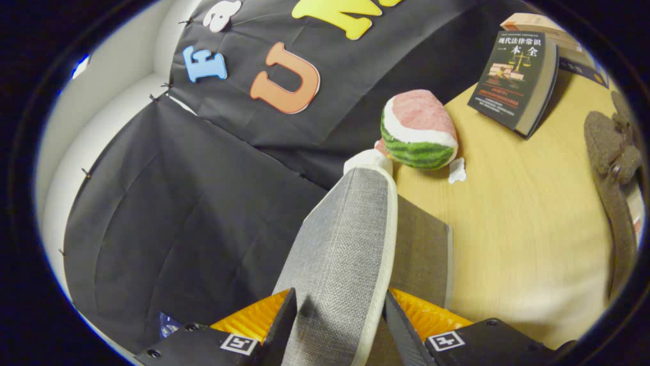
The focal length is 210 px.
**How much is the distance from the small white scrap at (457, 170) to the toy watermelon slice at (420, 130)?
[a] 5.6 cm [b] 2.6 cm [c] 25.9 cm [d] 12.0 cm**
d

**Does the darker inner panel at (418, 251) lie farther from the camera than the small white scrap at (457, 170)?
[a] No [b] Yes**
a

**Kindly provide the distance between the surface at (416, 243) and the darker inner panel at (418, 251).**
1.1 cm

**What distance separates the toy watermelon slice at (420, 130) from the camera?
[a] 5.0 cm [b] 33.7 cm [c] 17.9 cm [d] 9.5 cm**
b

